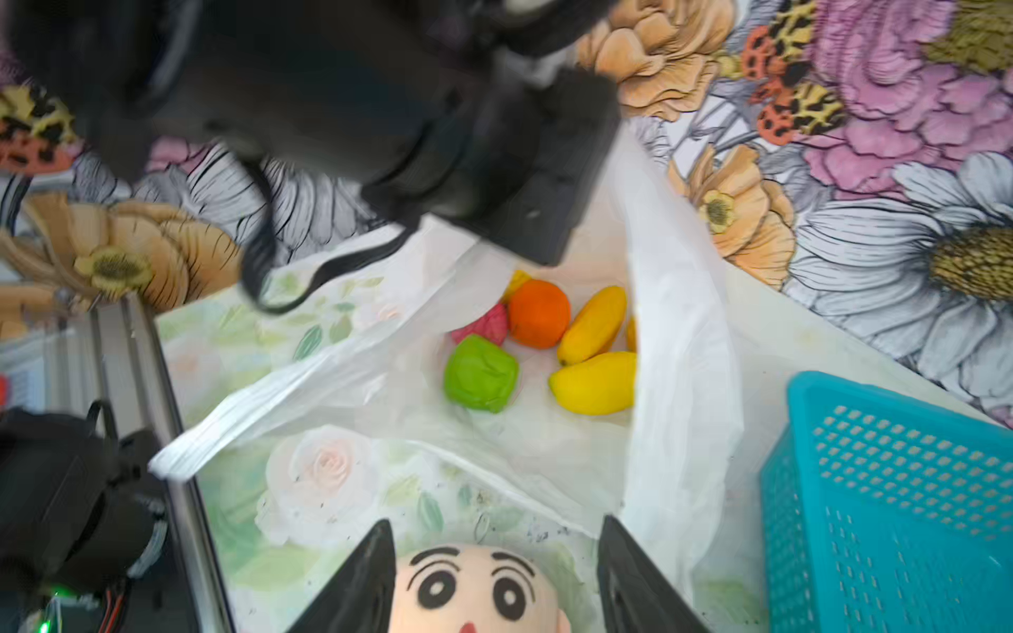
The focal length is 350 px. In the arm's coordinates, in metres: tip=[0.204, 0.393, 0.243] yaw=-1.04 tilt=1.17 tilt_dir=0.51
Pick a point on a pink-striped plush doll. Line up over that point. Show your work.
Pink-striped plush doll: at (471, 592)
Going straight down, the gripper lands at: (482, 603)
Offset right in the picture ≈ -0.006 m
Offset up in the picture ≈ 0.005 m
Picture right, in the arm's axes = (cos(yaw), sin(yaw)) = (cos(-1.04), sin(-1.04)) = (0.506, -0.862)
Picture up, in the arm's axes = (-sin(yaw), cos(yaw)) = (0.862, 0.506)
Move = offset right × picture right + offset up × picture up = -0.006 × (0.506, -0.862) + 0.005 × (0.862, 0.506) = (0.001, 0.008) m
New position = tip + move = (0.204, 0.393) + (0.001, 0.008) = (0.205, 0.401) m
Distance to move = √(0.001² + 0.008²) = 0.008 m
Lined up to begin with (within 0.02 m)? 0.008 < 0.02, so yes
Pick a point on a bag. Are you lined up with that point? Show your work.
Bag: at (679, 356)
Going straight down, the gripper lands at: (482, 603)
Offset right in the picture ≈ 0.102 m
Offset up in the picture ≈ 0.091 m
Picture right, in the arm's axes = (cos(yaw), sin(yaw)) = (cos(-1.04), sin(-1.04)) = (0.506, -0.862)
Picture up, in the arm's axes = (-sin(yaw), cos(yaw)) = (0.862, 0.506)
Move = offset right × picture right + offset up × picture up = 0.102 × (0.506, -0.862) + 0.091 × (0.862, 0.506) = (0.130, -0.042) m
New position = tip + move = (0.204, 0.393) + (0.130, -0.042) = (0.334, 0.351) m
Distance to move = √(0.130² + (-0.042)²) = 0.137 m
Lined up (within 0.02 m)? 0.137 ≥ 0.02, so no
